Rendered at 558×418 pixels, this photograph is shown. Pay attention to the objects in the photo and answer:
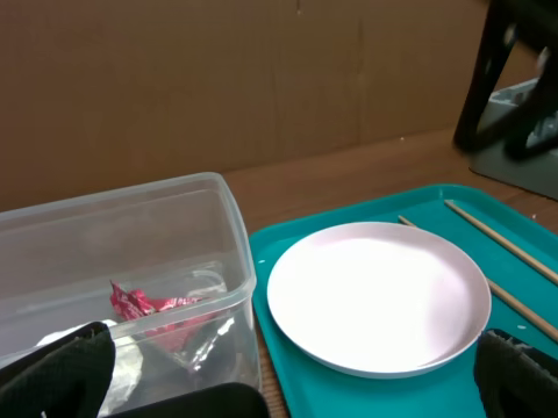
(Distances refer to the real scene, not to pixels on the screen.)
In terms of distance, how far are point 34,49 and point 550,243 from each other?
63.0 cm

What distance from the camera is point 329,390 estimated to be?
266 millimetres

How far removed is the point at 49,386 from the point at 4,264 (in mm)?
342

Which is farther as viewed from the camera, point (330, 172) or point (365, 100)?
point (365, 100)

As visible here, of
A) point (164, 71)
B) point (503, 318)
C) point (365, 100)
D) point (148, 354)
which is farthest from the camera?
point (365, 100)

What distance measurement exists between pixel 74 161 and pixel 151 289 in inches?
11.16

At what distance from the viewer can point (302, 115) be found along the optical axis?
2.005 ft

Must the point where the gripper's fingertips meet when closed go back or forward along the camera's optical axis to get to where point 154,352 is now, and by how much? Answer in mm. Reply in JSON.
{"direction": "forward", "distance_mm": 159}

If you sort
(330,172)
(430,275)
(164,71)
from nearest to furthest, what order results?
(430,275), (164,71), (330,172)

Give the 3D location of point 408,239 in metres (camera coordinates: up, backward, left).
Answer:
(-0.031, -0.380, -0.132)

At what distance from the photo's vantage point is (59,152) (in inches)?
21.29

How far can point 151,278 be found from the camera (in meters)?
0.389

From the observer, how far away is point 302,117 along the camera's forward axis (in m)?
0.612

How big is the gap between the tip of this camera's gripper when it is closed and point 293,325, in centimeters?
21.9

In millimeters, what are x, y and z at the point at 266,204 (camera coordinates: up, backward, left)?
(5, -514, 16)

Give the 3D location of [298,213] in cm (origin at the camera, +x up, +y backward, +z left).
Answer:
(-0.5, -48.7, -2.5)

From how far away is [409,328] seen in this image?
29.8cm

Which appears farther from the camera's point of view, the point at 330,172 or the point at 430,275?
the point at 330,172

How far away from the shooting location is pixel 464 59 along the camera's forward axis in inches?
25.37

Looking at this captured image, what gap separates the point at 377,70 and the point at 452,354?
0.484 m

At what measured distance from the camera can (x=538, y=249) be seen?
368mm

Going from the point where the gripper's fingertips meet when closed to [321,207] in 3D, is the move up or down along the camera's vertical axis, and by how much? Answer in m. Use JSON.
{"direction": "up", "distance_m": 0.036}

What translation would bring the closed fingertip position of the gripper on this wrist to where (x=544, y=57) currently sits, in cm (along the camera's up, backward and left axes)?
(10.5, -7.3, -12.0)

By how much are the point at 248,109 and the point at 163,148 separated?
0.141m

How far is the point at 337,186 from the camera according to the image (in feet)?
1.771

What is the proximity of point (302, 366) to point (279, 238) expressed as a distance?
16.7cm

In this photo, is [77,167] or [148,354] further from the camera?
[77,167]
